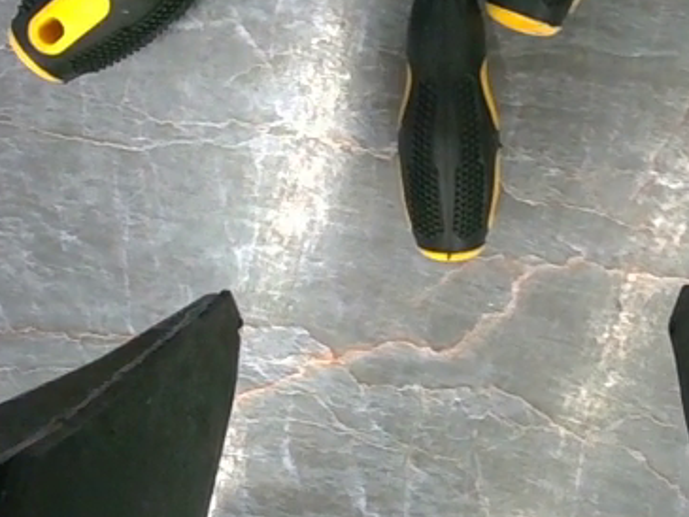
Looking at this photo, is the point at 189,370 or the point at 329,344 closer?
the point at 189,370

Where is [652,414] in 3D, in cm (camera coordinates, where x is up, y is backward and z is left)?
(-4.6, -23.5, -9.1)

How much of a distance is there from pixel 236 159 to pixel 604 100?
9.9 centimetres

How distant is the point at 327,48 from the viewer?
0.687 feet

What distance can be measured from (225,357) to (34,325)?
0.131 metres

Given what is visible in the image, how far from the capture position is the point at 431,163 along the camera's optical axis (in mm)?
191

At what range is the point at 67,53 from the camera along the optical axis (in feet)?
0.646

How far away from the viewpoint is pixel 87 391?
0.103 meters

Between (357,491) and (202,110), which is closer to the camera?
(202,110)

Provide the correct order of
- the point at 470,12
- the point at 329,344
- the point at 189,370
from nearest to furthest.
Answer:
the point at 189,370, the point at 470,12, the point at 329,344

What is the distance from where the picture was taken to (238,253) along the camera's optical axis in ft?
0.776

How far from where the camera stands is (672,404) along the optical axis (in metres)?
0.232

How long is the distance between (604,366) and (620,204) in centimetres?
5.0

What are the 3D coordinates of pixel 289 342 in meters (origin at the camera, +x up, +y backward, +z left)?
(-0.024, -0.245, 0.015)

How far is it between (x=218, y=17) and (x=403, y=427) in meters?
0.129

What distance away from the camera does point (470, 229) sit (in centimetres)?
19.7

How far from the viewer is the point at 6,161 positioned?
0.238 m

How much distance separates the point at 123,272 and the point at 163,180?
3.2 cm

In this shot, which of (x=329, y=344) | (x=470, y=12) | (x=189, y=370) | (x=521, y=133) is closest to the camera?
(x=189, y=370)

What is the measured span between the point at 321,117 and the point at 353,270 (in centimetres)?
4.4

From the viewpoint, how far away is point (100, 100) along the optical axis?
0.741 feet

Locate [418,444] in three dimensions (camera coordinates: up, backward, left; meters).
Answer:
(-0.056, -0.252, -0.023)

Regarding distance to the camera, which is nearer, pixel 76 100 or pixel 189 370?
pixel 189 370
